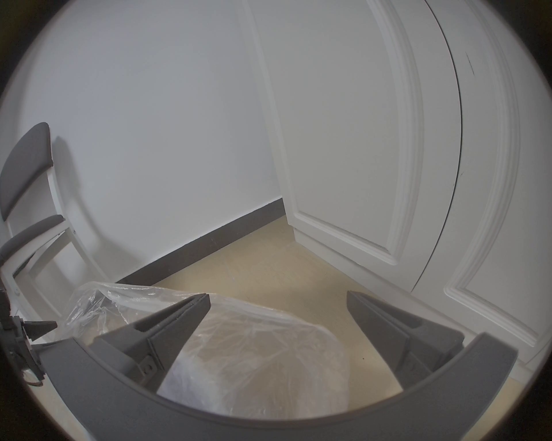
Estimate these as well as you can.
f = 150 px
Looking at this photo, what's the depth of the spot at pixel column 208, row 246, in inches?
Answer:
about 23.1 in
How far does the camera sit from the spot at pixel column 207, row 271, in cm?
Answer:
about 51.6 cm
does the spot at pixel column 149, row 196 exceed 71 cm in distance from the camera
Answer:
no
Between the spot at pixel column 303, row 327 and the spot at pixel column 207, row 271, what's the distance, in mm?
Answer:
about 404 mm
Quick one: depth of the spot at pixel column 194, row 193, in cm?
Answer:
about 50.4 cm
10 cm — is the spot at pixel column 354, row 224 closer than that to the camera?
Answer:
no
